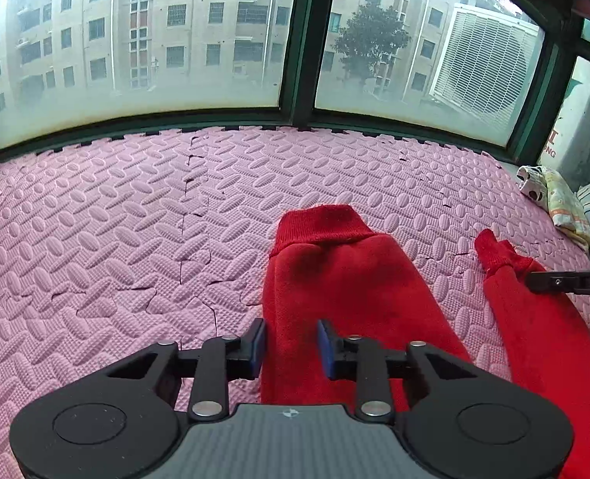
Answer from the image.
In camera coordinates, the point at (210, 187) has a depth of 27.4 centimeters.
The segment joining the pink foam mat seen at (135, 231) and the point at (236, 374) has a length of 17.4 centimeters.
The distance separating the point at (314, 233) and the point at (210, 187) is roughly 12.7 centimeters.
